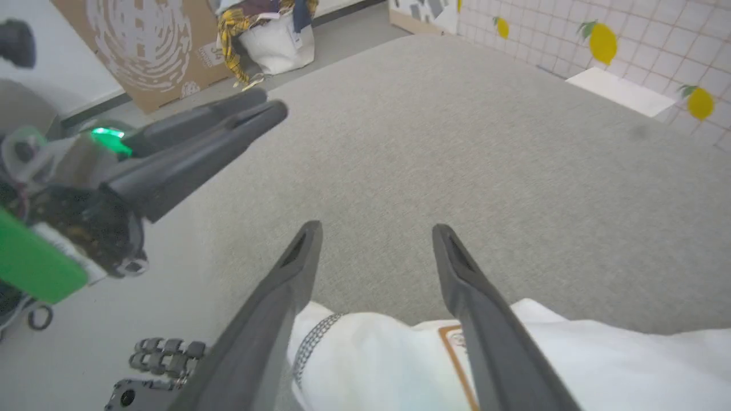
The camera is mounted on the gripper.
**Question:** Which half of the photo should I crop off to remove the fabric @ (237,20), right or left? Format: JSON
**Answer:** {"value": "left"}

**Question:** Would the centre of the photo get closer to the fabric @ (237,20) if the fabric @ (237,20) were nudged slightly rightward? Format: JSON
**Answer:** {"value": "yes"}

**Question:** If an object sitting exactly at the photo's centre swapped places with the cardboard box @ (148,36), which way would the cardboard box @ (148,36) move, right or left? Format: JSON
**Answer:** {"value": "right"}

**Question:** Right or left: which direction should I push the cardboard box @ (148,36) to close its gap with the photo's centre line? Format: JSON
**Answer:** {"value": "right"}

